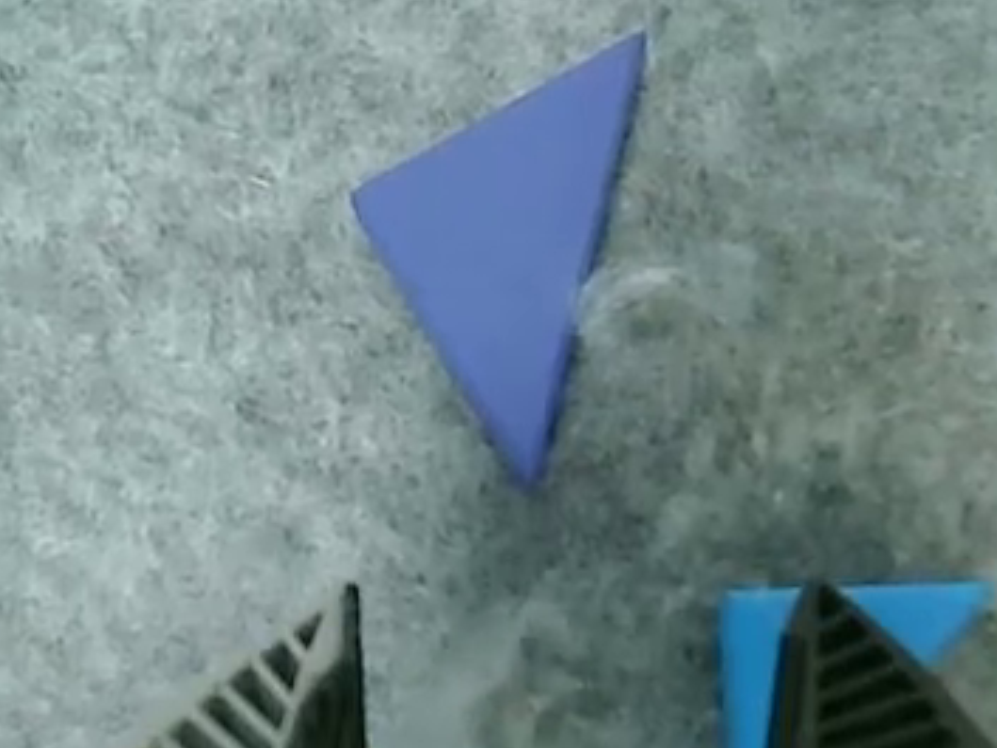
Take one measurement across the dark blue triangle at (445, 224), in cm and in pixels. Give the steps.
Actual size ≈ 3.3 cm
Edge pixels: (355, 202), (590, 261)
Size in pixels = √((590 − 355)² + (261 − 202)²) = 242 px
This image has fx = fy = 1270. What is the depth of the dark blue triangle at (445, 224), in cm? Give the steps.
Depth = focal length × actual size / size in pixels = 1270 × 3.3 / 242 = 17.3 cm
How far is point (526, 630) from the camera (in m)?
0.17
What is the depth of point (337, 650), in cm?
11.7
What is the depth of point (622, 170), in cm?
18.3
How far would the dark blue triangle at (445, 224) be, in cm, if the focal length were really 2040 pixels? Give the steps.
Depth = focal length × actual size / size in pixels = 2040 × 3.3 / 242 = 27.8 cm
